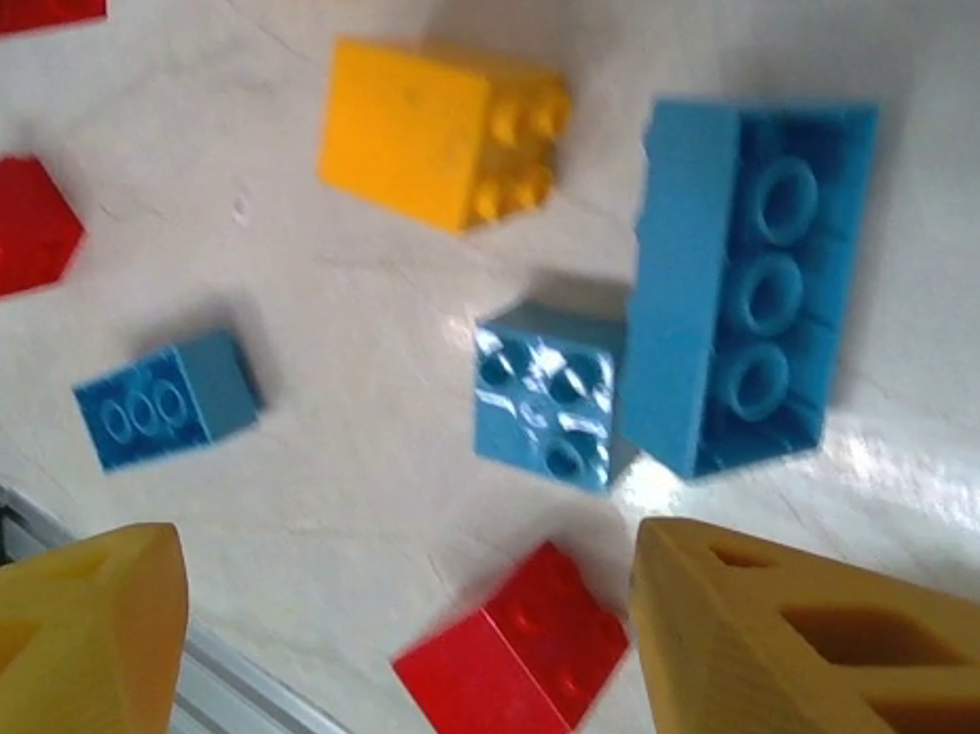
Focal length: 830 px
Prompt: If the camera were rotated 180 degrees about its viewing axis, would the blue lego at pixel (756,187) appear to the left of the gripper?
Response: yes

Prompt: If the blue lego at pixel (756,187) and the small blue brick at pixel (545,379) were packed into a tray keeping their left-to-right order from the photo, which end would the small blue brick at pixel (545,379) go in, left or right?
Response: left

